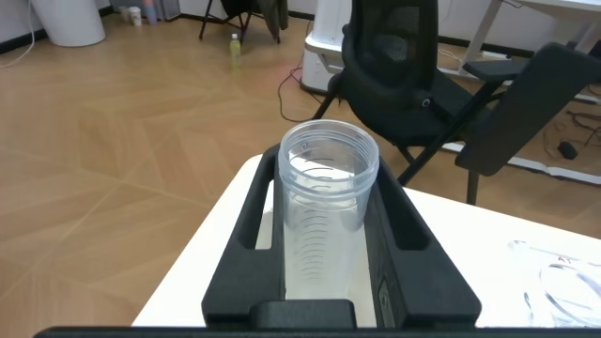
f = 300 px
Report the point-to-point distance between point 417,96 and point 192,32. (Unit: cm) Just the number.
219.9
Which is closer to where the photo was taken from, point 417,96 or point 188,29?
point 417,96
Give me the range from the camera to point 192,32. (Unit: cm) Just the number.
238.2
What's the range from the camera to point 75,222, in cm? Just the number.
105.1
